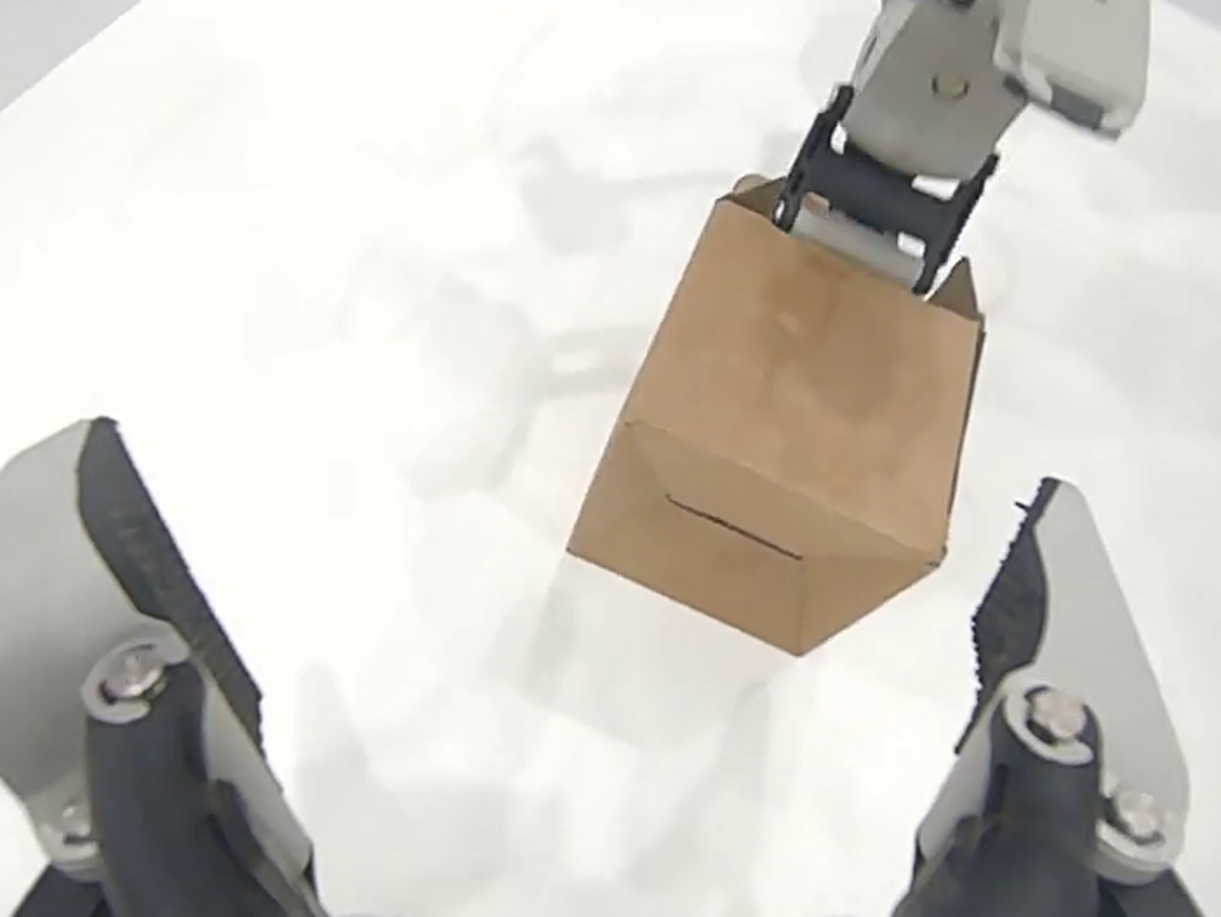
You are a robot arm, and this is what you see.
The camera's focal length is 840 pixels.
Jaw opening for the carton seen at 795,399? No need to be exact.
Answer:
around 8 cm
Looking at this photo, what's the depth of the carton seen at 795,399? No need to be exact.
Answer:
around 20 cm
